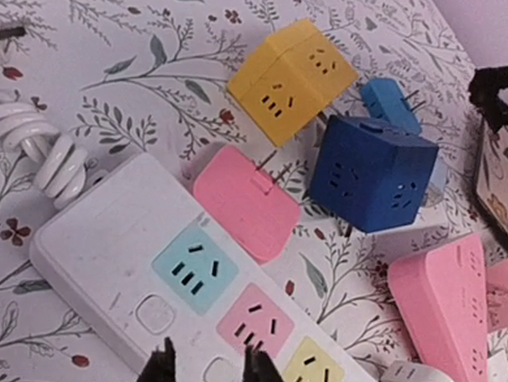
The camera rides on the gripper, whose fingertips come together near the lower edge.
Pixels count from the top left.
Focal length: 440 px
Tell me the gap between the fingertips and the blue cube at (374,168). 19.2 cm
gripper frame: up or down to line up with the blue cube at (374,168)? down
